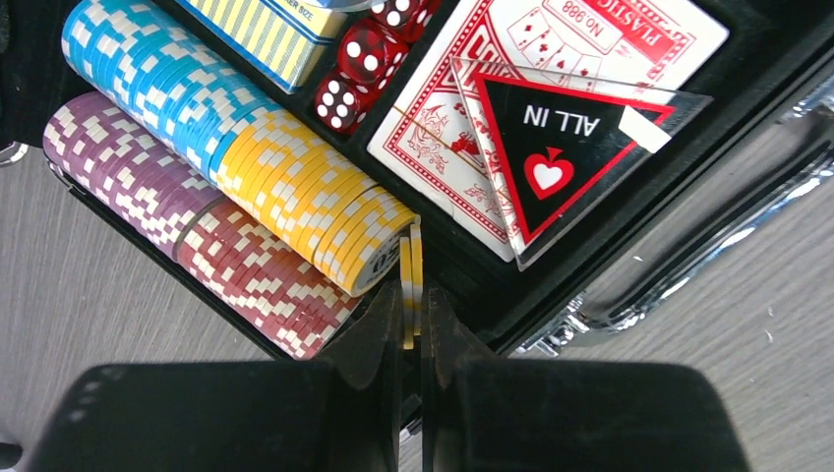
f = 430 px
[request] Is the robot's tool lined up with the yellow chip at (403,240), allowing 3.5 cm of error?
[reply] yes
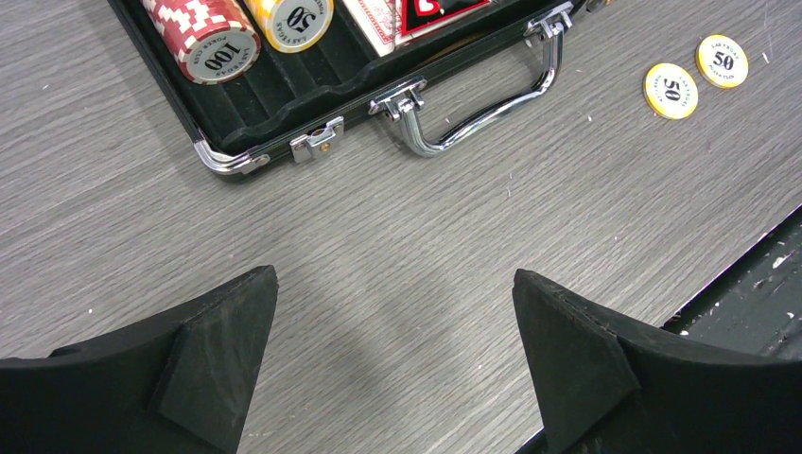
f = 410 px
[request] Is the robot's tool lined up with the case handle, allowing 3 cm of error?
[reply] yes
